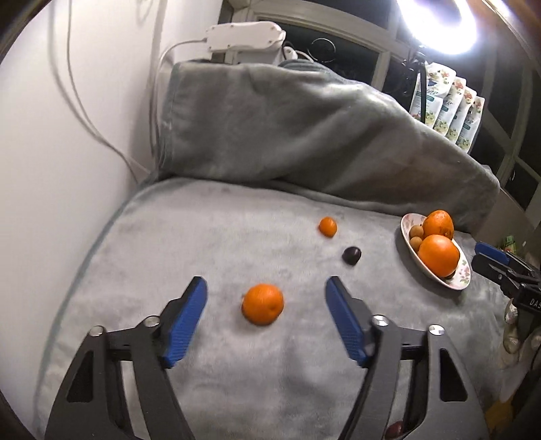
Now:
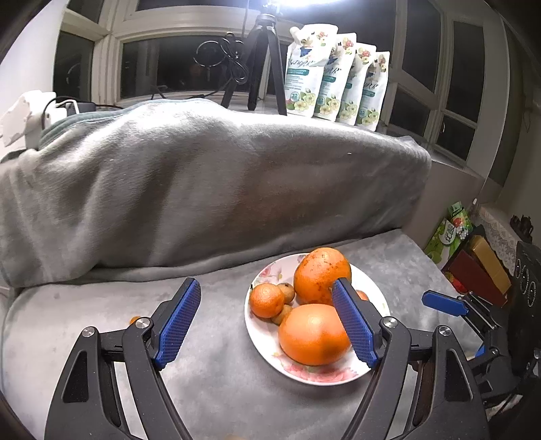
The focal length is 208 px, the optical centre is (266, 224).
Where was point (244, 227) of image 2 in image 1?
[398, 185]
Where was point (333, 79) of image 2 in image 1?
[446, 109]
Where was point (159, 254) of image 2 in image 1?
[338, 184]
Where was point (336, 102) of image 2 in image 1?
[445, 126]
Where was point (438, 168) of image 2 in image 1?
[503, 197]
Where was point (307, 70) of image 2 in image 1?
[432, 98]
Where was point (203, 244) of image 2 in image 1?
[371, 187]
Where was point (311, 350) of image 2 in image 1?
[440, 259]
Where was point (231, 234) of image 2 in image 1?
[390, 186]
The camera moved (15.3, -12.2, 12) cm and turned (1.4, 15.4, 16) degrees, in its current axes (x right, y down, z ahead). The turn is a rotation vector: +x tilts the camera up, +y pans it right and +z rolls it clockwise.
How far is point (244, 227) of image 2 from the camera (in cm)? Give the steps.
Same point in image 1: (398, 185)
Lens distortion: too large to triangulate
Depth by eye ≈ 26.2 cm
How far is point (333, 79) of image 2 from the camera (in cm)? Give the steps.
Same point in image 1: (446, 109)
Lens distortion: too large to triangulate
Depth by eye ≈ 35.2 cm
